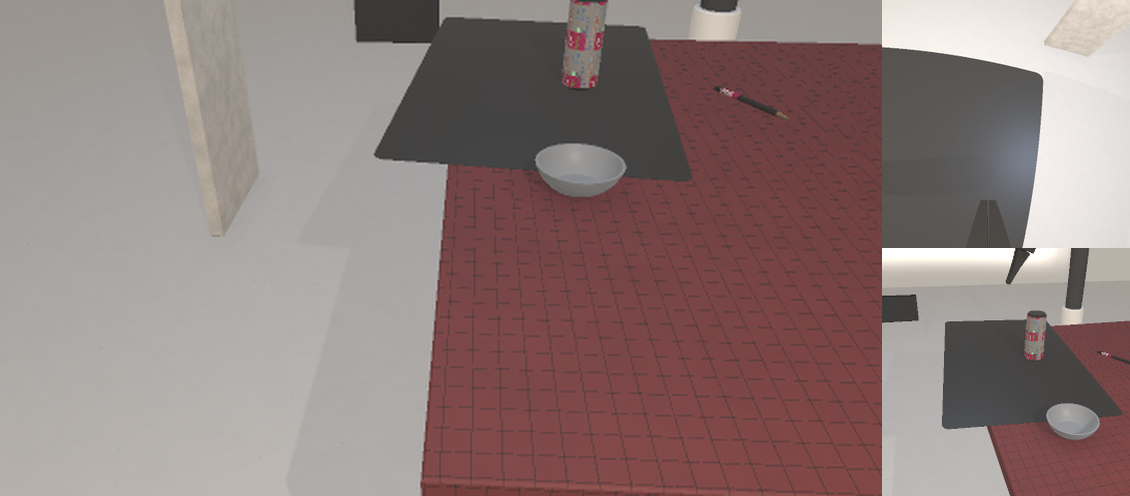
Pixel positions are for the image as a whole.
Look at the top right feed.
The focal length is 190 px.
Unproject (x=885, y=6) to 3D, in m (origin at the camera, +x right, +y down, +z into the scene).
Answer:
(-0.961, -0.988, 1.098)

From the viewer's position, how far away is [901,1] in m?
1.142

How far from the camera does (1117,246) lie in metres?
1.241

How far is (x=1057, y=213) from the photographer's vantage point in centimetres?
115.0

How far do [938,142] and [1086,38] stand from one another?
134.6cm

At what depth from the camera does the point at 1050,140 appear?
4.020 ft

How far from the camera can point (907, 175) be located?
260 millimetres

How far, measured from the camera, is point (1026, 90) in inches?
13.28

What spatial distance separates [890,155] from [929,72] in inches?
6.17

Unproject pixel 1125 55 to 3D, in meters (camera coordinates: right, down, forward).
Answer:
(1.290, -0.730, 1.643)

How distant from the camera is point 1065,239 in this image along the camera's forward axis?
113.3 cm

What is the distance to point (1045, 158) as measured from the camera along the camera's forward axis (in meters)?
1.194

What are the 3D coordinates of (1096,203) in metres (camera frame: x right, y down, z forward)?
(0.710, 0.596, 1.243)

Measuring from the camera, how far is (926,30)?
3.766 feet
